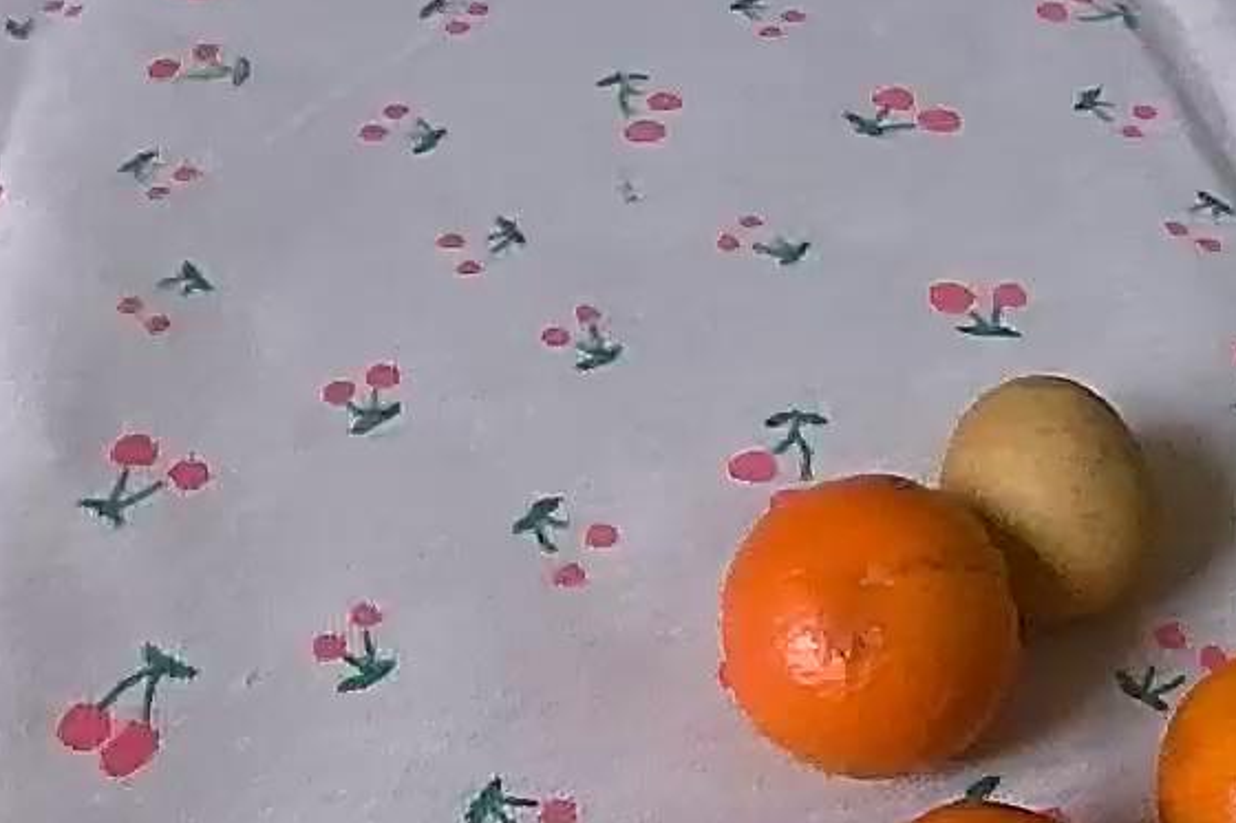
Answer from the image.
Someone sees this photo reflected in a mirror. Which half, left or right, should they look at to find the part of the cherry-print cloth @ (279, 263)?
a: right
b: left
a
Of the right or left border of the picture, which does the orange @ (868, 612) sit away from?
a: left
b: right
a
